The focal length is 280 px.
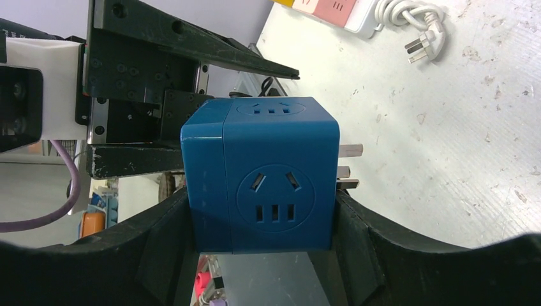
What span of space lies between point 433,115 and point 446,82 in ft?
0.125

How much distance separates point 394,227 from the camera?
3.30 inches

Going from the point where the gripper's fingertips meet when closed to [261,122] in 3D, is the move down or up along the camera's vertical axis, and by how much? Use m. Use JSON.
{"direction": "up", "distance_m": 0.029}

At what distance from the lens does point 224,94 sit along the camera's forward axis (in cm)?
80.3

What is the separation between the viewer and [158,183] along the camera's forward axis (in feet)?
8.835

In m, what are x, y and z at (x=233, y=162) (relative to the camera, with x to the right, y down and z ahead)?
(-0.013, 0.004, 0.103)

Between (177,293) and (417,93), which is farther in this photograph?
(417,93)

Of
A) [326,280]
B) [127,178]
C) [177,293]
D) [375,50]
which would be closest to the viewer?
[177,293]

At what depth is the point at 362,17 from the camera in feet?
1.231

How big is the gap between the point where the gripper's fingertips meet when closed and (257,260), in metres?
0.521

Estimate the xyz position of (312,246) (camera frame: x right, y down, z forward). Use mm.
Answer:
(19, 40, 117)

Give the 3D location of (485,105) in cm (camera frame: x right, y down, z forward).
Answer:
(21.5, -4.7, 27.1)

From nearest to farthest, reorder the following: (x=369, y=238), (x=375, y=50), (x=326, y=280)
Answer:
(x=369, y=238), (x=375, y=50), (x=326, y=280)

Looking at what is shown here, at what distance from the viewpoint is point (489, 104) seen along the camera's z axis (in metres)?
0.269

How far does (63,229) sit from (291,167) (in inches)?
121.02

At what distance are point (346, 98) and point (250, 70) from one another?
28.2 cm

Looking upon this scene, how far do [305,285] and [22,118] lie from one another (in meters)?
0.454

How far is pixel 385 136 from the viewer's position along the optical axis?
36.7 centimetres

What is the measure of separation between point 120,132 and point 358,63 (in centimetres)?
35.1

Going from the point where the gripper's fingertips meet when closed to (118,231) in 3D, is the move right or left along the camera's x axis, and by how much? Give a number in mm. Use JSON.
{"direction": "left", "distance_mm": 40}

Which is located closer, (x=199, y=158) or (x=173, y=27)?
(x=199, y=158)

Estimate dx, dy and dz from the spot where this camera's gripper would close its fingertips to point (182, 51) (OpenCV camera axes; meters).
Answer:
(-0.048, -0.078, 0.014)

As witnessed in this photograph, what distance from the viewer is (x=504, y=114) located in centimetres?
25.8

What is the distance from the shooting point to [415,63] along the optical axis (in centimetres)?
33.7

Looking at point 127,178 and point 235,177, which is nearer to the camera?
point 235,177

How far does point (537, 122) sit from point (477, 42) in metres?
0.099

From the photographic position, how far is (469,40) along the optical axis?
0.287m
